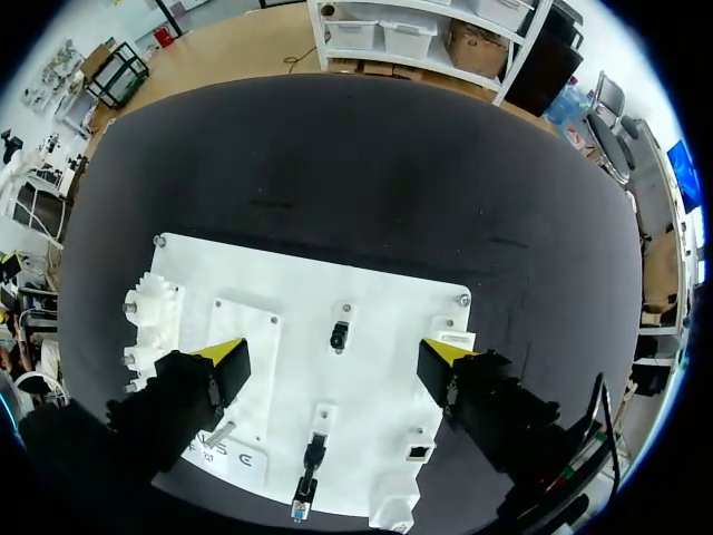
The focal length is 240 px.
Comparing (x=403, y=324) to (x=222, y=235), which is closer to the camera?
(x=403, y=324)

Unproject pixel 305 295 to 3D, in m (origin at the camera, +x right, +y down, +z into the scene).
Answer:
(-0.027, 0.026, 0.170)

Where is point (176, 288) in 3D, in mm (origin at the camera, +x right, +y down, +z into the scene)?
(-148, 25, 171)

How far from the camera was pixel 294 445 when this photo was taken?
0.491 feet

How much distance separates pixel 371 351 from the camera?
0.160 meters

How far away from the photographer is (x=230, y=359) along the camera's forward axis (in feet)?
0.291

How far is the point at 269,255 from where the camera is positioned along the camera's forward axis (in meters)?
0.176

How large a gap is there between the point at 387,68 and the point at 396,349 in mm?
1417

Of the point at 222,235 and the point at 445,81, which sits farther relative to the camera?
the point at 445,81

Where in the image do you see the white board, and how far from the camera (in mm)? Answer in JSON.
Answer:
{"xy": [368, 289], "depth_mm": 168}

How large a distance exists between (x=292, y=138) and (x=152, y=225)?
184 mm

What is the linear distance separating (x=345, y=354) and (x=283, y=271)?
0.253 ft

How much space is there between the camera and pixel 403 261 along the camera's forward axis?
17.8 cm

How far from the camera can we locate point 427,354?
0.337 feet

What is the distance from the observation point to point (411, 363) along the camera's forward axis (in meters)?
0.156

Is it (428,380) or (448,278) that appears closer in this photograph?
(428,380)

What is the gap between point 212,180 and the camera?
20.1 cm

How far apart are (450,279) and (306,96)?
235 mm
